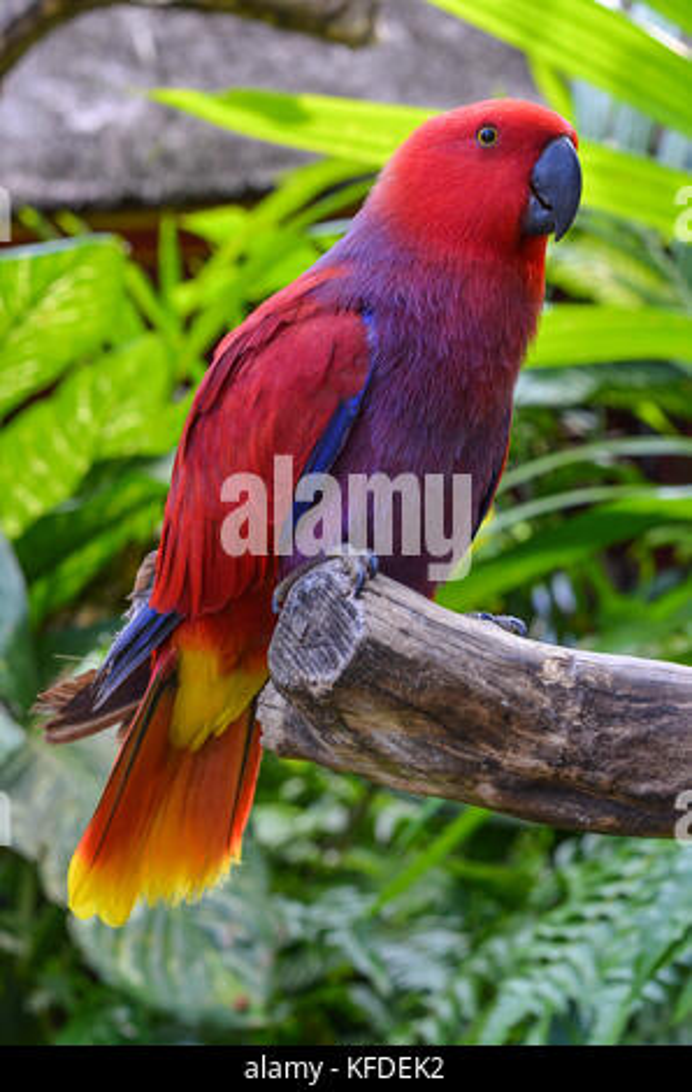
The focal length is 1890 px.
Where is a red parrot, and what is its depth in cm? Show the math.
Position in the image: (337, 414)
Endpoints: (73, 909), (525, 108)
Apparent span = √((525 - 73)² + (909 - 108)²) = 920 px
Physical span ≈ 33.0 cm
Distance = focal length · physical span / apparent span = 1890 · 33.0 / 920 = 67.8 cm
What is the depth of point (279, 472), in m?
0.685
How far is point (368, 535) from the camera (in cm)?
66.8
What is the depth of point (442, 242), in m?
0.675
